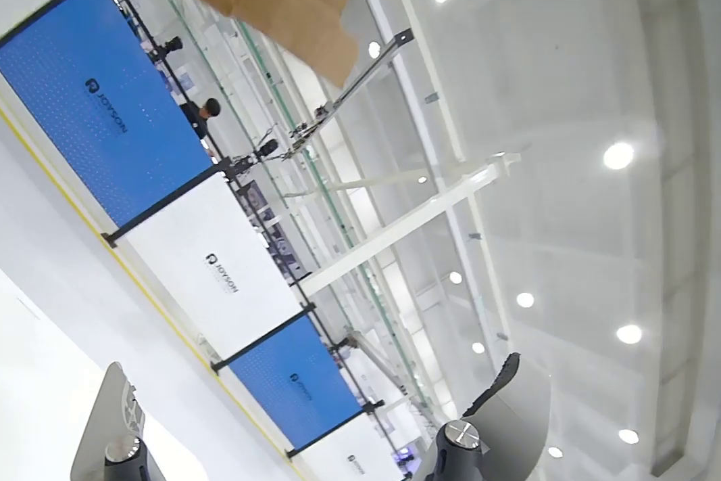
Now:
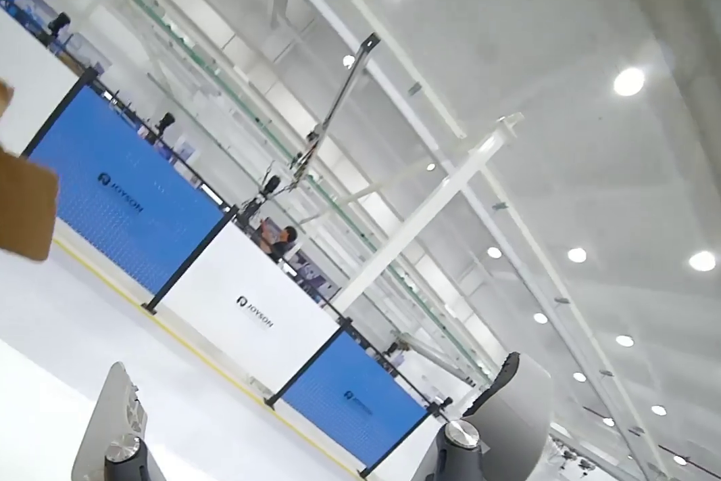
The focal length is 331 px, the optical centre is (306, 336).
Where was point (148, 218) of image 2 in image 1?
[130, 142]
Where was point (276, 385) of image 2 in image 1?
[225, 352]
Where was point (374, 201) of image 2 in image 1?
[361, 197]
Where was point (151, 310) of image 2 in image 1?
[111, 243]
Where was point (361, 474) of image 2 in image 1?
[287, 454]
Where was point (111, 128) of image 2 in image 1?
[114, 32]
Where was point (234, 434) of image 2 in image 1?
[172, 390]
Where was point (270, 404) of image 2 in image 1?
[216, 369]
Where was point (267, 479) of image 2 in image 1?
[197, 442]
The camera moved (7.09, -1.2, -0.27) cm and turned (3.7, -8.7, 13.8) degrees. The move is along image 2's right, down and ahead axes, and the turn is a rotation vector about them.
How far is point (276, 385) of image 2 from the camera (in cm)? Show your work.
In image 1: (225, 352)
Lens distortion: small
Corrected for the turn = (225, 352) rotated by (-3.7, 8.7, -13.8) degrees = (284, 385)
Shift in x = 284 - 276 = 8 px, too small to triangulate
Depth ≈ 297.6 cm
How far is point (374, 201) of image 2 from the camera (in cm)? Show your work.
In image 1: (361, 197)
Lens distortion: small
Corrected for the turn = (361, 197) rotated by (-3.7, 8.7, -13.8) degrees = (379, 203)
Shift in x = 379 - 374 = 5 px, too small to triangulate
Depth ≈ 511.5 cm
